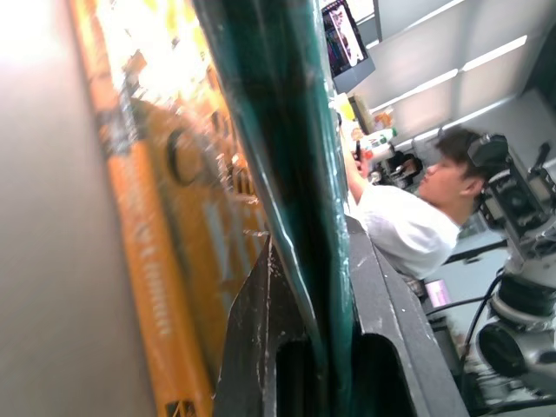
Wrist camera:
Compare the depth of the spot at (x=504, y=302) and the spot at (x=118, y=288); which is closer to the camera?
the spot at (x=118, y=288)
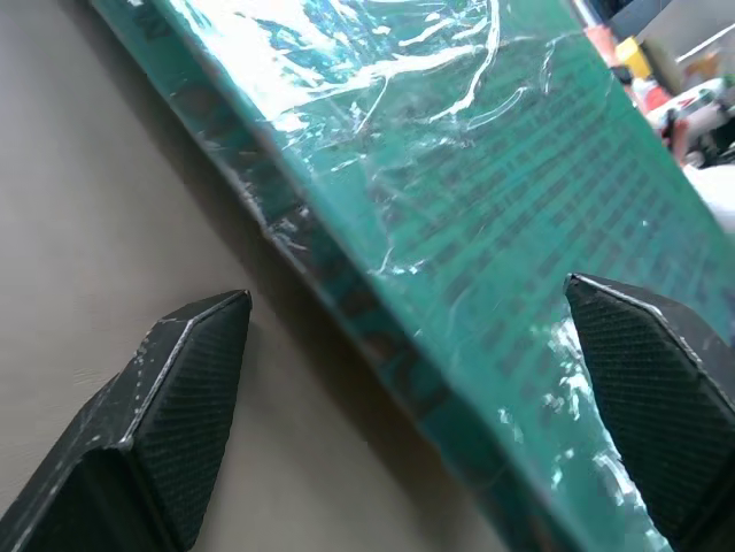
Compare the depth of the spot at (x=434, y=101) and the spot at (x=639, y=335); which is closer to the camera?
the spot at (x=639, y=335)
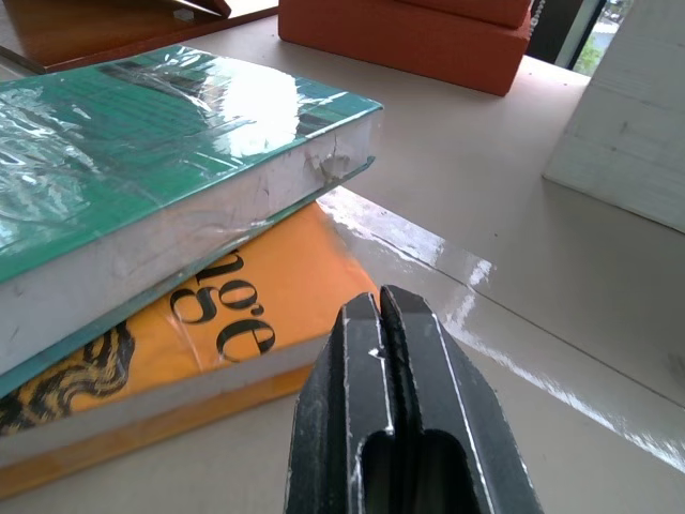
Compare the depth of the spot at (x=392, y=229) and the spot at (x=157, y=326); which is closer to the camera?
the spot at (x=157, y=326)
